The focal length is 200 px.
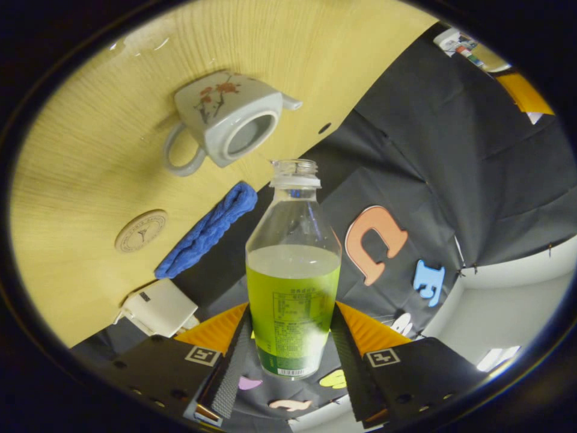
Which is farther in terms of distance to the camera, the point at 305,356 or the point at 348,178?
the point at 348,178

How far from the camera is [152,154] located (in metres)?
0.152

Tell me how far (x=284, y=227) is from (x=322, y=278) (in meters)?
0.038

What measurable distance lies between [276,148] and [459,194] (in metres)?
0.940

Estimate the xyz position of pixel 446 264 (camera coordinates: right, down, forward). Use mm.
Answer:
(1012, 347, 896)

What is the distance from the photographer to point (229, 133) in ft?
0.368

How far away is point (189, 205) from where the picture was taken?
1.118ft

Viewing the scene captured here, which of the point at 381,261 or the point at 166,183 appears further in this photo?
the point at 381,261

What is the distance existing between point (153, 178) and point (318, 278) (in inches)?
8.55

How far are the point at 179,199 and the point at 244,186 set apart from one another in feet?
0.688

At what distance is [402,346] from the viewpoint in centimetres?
5.9

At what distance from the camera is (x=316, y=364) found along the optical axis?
0.114 m

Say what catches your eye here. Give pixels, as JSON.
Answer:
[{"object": "water bottle", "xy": [293, 288]}]

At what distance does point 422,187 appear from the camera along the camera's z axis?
0.854 m

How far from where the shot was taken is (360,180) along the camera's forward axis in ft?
2.505

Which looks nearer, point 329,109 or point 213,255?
point 329,109

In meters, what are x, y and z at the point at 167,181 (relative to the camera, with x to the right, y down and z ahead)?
(-0.162, -0.053, 0.218)

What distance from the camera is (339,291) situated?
2.319 feet
